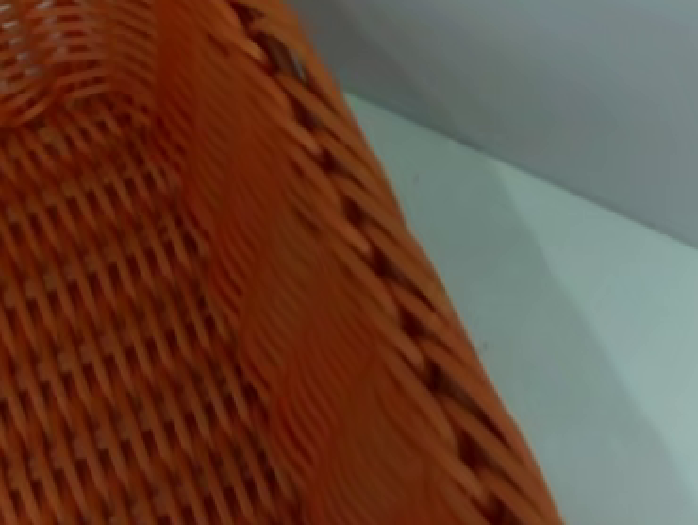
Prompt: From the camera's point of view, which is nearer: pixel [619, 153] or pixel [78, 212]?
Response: pixel [619, 153]

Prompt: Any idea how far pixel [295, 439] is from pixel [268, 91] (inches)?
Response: 3.3 inches

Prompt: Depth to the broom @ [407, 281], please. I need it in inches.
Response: I can't tell, because I don't see any broom.

